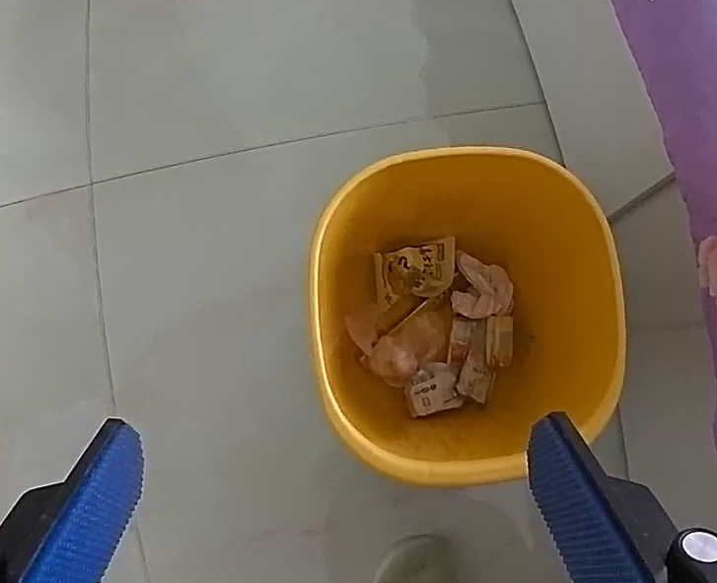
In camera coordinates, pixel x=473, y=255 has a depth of 0.60 metres.
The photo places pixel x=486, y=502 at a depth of 0.73 metres.
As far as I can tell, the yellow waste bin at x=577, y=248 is 0.44 metres from the camera.
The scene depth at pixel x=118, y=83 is 0.81 metres.
